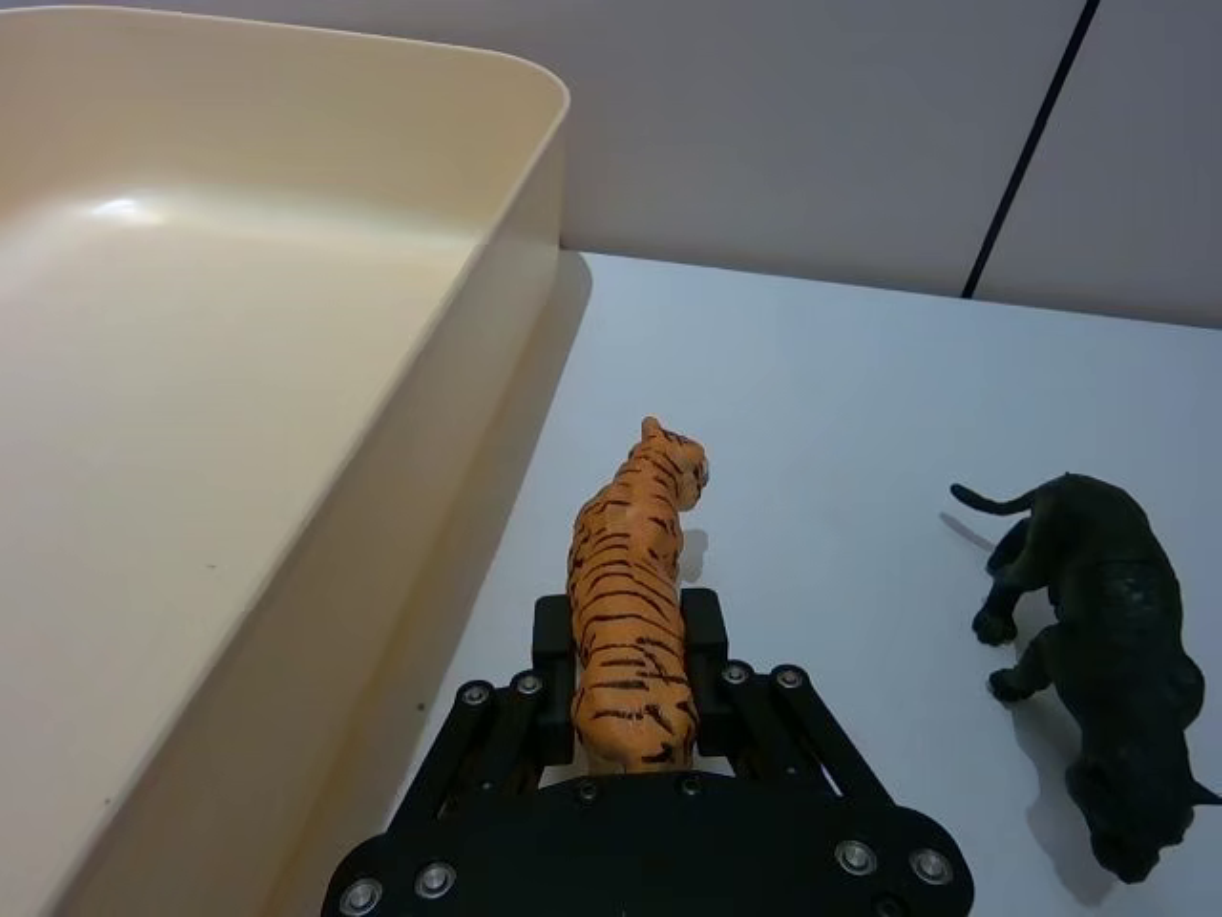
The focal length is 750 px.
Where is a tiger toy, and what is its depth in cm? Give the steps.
Position in the image: (631, 610)
Edge pixels: (567, 592), (678, 597)
Apparent size = √((678 - 567)² + (597 - 592)²) = 111 px
Real size ≈ 2.4 cm
Depth = focal length × real size / apparent size = 750 × 2.4 / 111 = 16.2 cm
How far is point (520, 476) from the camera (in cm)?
23.7
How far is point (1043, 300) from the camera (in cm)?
32.0
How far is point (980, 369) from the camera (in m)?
0.29
